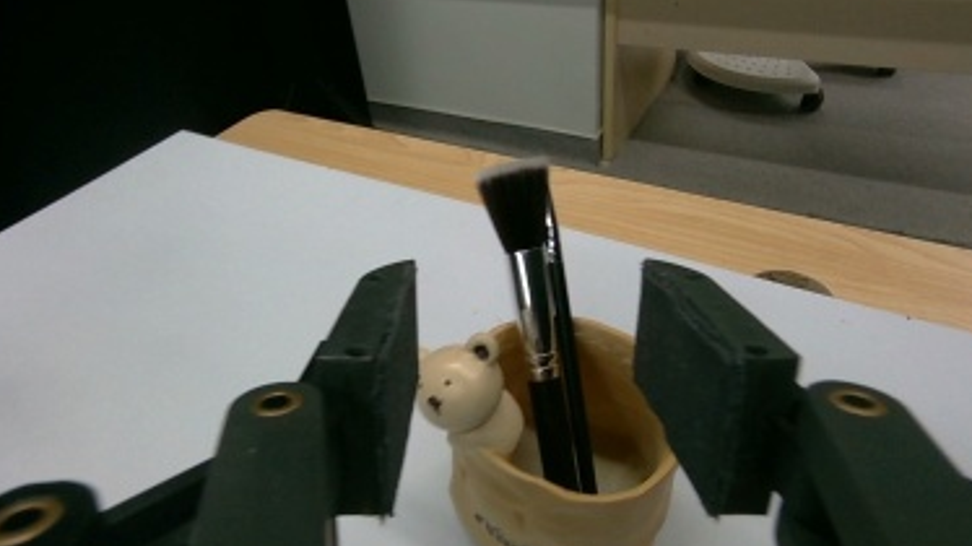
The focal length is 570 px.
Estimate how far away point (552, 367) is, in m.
0.19
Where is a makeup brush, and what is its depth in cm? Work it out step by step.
Pixel: (513, 185)
Edges: (511, 162), (541, 462)
Apparent size = sqrt((541 - 511)^2 + (462 - 162)^2) = 301 px
Actual size: about 10.2 cm
Distance = focal length * actual size / apparent size = 570 * 10.2 / 301 = 19.3 cm
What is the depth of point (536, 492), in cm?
16.0
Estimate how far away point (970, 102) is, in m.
1.59
